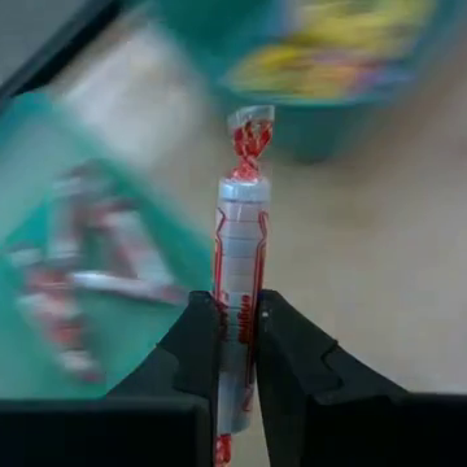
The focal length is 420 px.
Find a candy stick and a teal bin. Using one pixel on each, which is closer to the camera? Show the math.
Candy stick: at (243, 187), depth ≈ 9.4 cm
Teal bin: at (217, 27), depth ≈ 29.0 cm
Comparison: 9.4 < 29.0
Answer: candy stick
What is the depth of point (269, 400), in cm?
8.7
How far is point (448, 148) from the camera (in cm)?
23.7
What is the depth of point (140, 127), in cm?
30.5
